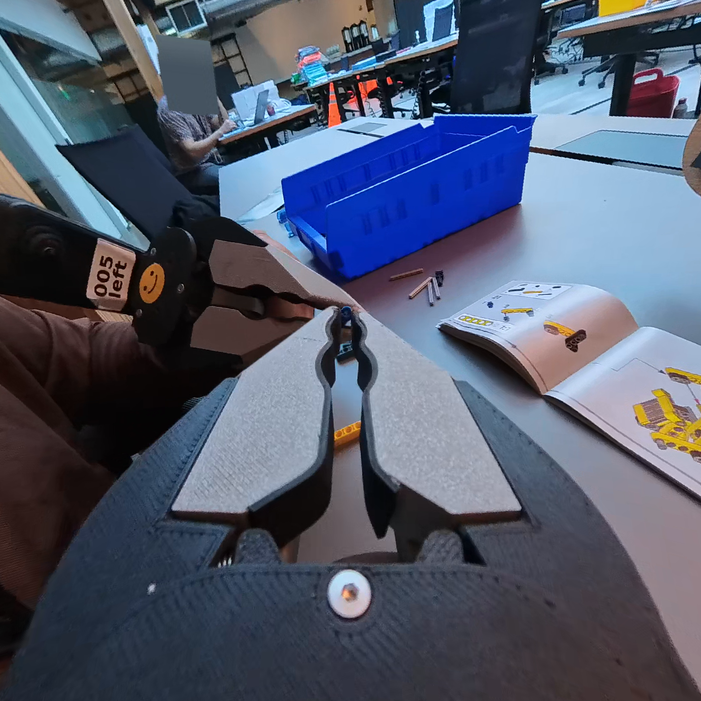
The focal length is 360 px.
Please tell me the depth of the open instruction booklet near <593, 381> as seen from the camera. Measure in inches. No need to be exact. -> 10in
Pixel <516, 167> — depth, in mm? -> 452mm
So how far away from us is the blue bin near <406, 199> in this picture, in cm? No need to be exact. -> 42cm
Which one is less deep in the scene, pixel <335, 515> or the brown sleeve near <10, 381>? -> Pixel <335, 515>
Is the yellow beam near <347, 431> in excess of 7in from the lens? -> Yep
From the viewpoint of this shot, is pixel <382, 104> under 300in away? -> Yep
